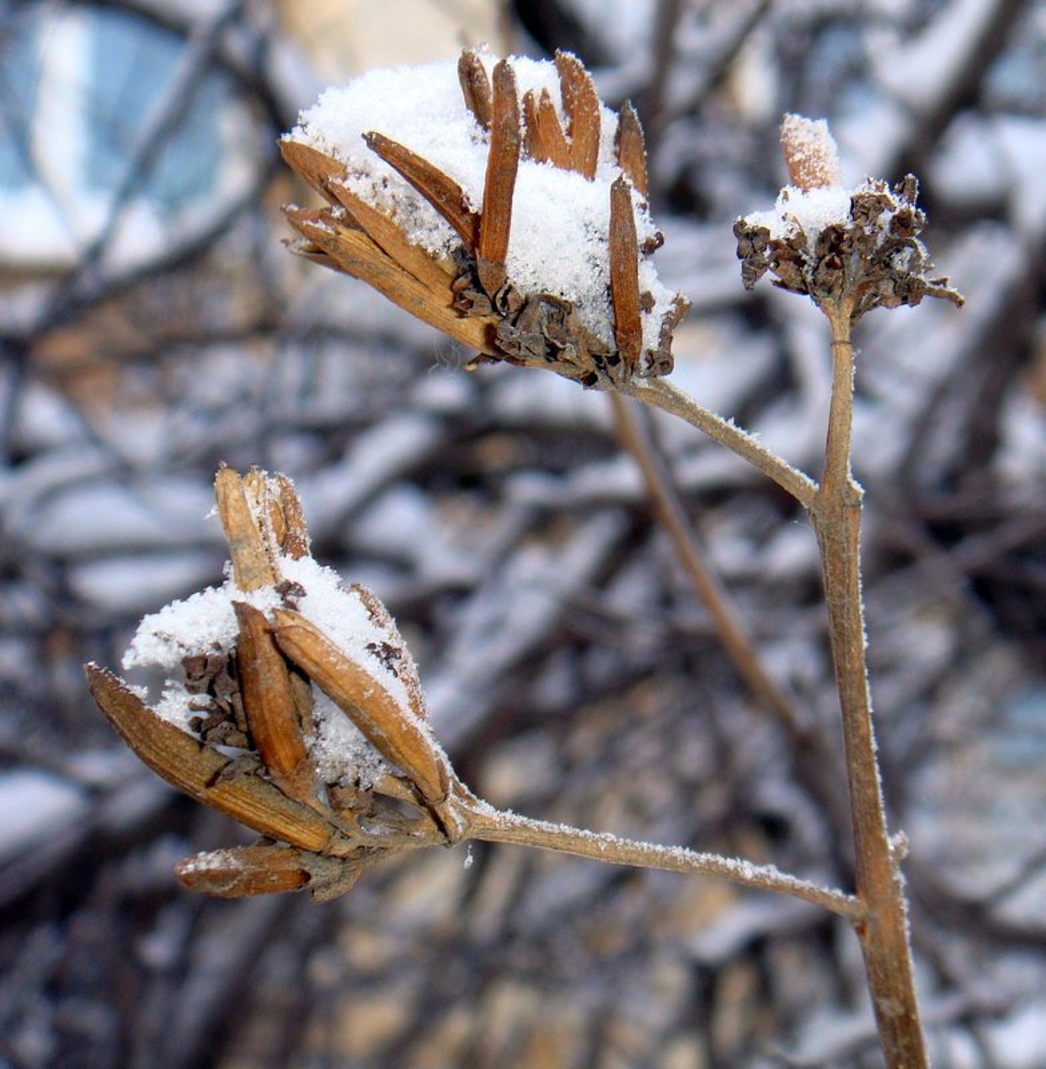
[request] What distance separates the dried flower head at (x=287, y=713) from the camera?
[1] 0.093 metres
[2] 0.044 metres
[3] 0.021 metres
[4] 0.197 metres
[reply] [1]
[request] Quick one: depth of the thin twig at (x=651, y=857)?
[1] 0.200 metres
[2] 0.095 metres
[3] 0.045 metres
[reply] [2]
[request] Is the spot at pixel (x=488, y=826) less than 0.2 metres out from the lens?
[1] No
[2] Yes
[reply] [2]
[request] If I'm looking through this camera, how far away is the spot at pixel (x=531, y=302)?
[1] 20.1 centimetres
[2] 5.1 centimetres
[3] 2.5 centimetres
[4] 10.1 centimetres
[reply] [4]
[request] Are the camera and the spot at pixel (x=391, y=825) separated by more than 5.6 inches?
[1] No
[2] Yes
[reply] [1]
